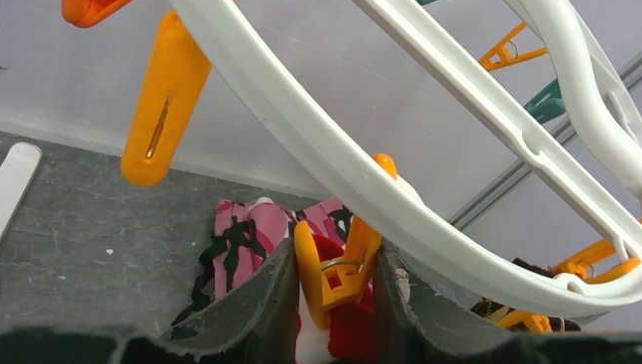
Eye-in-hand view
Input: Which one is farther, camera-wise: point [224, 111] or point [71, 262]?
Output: Point [224, 111]
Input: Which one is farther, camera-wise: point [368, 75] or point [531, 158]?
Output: Point [368, 75]
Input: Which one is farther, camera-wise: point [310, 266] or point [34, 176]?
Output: Point [34, 176]
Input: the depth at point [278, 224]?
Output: Around 57.3cm
